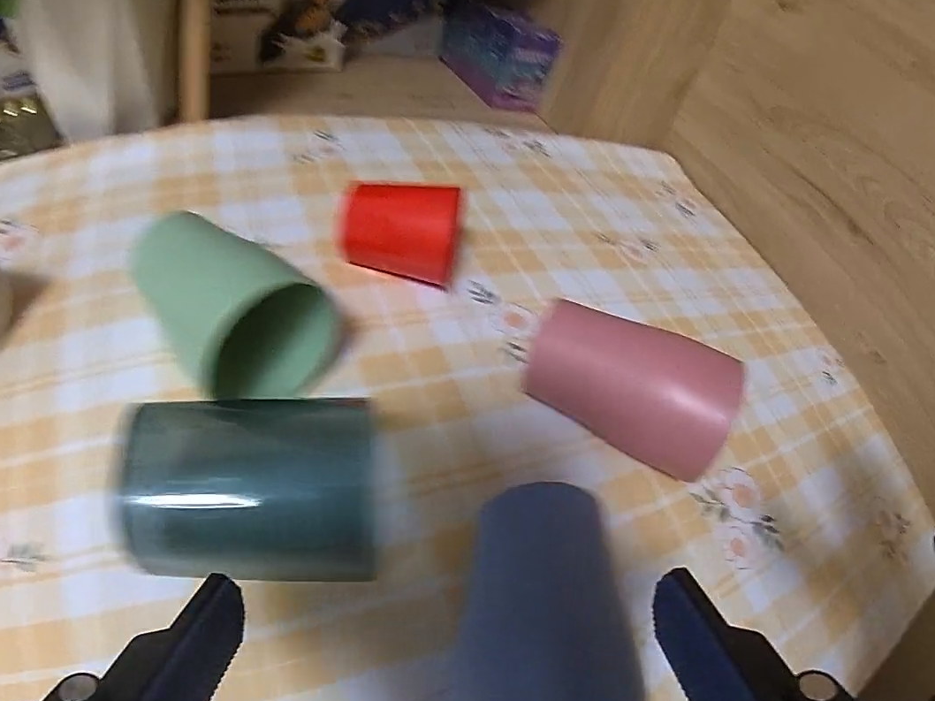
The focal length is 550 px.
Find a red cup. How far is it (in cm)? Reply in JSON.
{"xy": [401, 234], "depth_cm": 28.7}
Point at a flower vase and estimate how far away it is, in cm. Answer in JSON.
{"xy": [87, 40], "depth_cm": 28.0}
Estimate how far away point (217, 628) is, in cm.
9.5
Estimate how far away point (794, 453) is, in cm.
32.9
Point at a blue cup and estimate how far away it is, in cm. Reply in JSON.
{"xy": [543, 636], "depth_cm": 15.9}
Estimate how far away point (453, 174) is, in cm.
41.9
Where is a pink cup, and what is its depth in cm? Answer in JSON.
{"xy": [635, 384], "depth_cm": 24.6}
